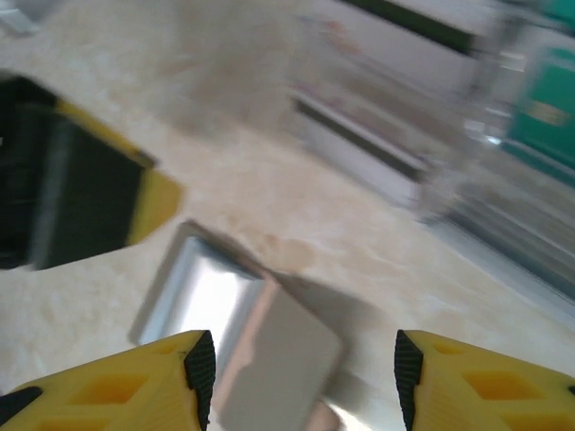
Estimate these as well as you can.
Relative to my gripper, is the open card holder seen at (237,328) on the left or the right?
left
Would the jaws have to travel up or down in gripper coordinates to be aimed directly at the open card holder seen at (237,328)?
down
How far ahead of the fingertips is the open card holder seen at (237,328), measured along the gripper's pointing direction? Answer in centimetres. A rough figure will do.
around 13 cm
